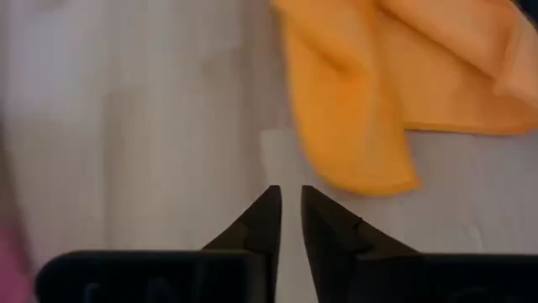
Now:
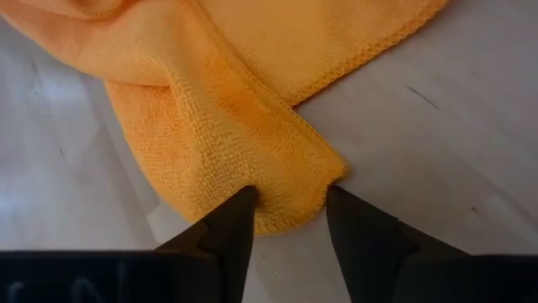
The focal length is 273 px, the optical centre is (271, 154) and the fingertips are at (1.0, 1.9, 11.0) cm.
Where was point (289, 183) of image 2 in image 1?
[384, 173]
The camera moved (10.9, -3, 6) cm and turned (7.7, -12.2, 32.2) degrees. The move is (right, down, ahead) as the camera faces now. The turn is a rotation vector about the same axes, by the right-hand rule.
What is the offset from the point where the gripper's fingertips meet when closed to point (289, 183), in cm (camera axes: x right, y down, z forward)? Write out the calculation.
Same point in image 1: (384, 173)
Lens distortion: small
Without the rotation = (384, 173) rotated by (-7.7, 12.2, -32.2) degrees = (459, 124)
Disparity in x = 459 − 289 = 170 px
Pixels from centre = 459 − 271 = 188 px
Depth = (focal length × move right − pixels from centre × move ahead) / disparity = (273 × 10.9 − 188 × 6) / 170 = (2975.7 − 1128) / 170 = 1847.7 / 170 = 10.9 cm
Right of the camera = (x − centre x) × depth / focal length = (289 − 271) × 10.9 / 273 = 0.7 cm
Down from the camera = (y − centre y) × depth / focal length = (183 − 154) × 10.9 / 273 = 1.2 cm
Offset = (right, down, depth) − fingertips = (0.7, 1.2, 10.9) − (1.0, 1.9, 11.0) = (-0.3, -0.7, -0.1) cm
Would closing now pinch that exact spot? yes
